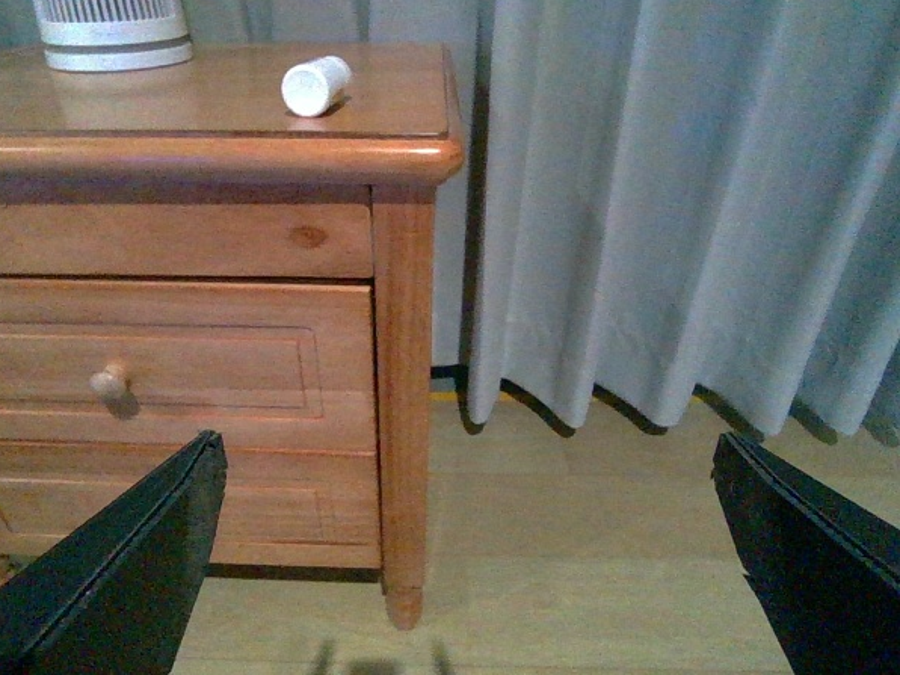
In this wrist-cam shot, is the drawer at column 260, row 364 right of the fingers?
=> no
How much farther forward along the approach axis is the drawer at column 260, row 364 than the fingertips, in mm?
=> 280 millimeters
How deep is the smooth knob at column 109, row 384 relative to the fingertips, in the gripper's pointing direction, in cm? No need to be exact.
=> 27 centimeters
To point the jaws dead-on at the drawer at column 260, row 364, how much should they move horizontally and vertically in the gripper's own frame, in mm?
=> left 121 millimeters and down 174 millimeters
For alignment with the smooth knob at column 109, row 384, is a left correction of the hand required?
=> yes
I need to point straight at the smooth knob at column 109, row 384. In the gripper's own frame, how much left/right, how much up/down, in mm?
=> left 230 millimeters and down 186 millimeters
